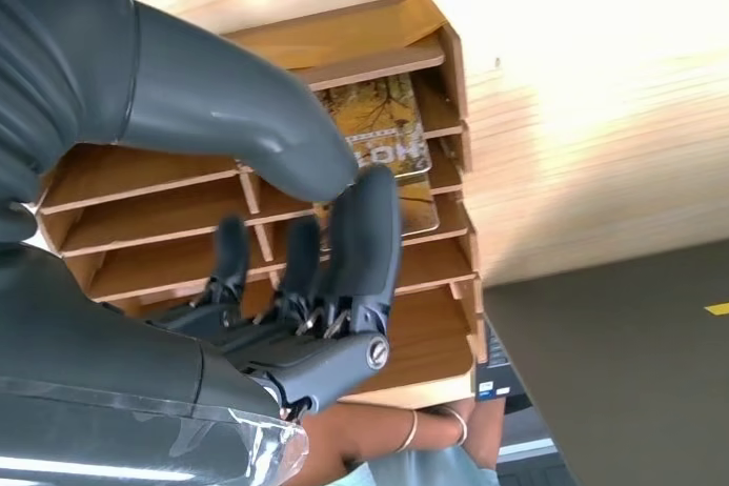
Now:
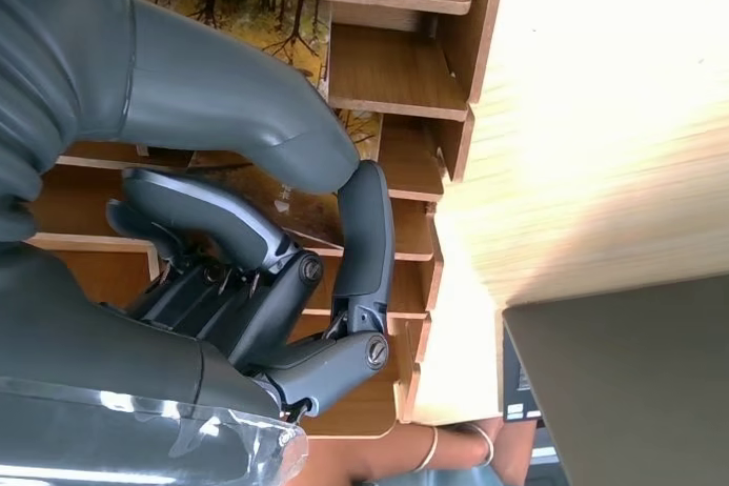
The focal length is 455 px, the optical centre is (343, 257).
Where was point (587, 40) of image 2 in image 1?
[539, 65]
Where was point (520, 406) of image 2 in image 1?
[490, 384]
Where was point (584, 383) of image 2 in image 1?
[547, 343]
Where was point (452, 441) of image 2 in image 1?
[430, 422]
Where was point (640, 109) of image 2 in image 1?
[580, 119]
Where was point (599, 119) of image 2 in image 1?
[550, 126]
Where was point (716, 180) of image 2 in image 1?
[641, 175]
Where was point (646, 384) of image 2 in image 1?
[595, 340]
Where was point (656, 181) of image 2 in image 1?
[596, 176]
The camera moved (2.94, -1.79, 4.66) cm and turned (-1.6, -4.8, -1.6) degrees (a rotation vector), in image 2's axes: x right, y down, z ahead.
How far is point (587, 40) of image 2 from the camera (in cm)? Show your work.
Match in image 1: (539, 65)
Lens distortion: small
Without the rotation = (539, 65) rotated by (1.6, 4.8, 1.6) degrees = (595, 48)
Disparity in x = 595 - 587 = 8 px, too small to triangulate
Depth ≈ 20.6 cm
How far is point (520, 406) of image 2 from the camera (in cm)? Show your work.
Match in image 1: (490, 384)
Lens distortion: small
Without the rotation = (490, 384) rotated by (1.6, 4.8, 1.6) degrees = (528, 379)
Disparity in y = 379 - 406 = -27 px
Pixels from centre = 379 - 257 = 122 px
Depth = (focal length × move down - pixels from centre × move ahead) / disparity = (455 × (-1.79) - 122 × 4.66) / (-27) = (-814.45 - 568.52) / (-27) = -1382.97 / (-27) = 51.2 cm
